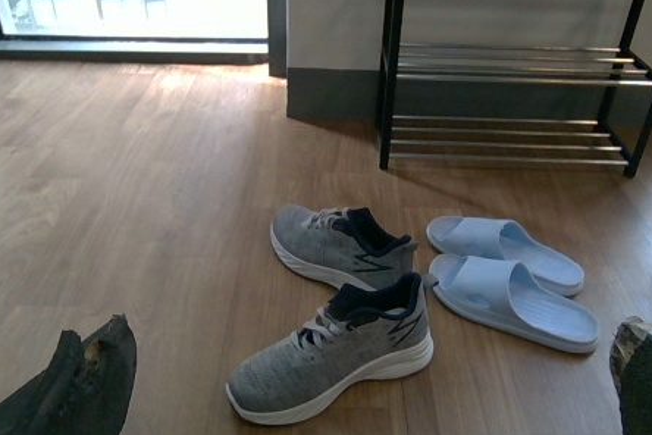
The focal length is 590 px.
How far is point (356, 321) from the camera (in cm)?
64.9
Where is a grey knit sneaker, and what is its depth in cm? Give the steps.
Location: (369, 334)
Opposite edges: (228, 394), (426, 308)
Span in pixels = √((426 - 228)² + (394 - 308)²) = 216 px
Real span ≈ 24.2 cm
Distance from the camera = focal length × real span / span in pixels = 590 × 24.2 / 216 = 66.1 cm
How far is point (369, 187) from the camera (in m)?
1.098
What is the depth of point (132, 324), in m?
0.789
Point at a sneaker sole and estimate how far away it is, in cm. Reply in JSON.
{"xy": [401, 363], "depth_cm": 68.2}
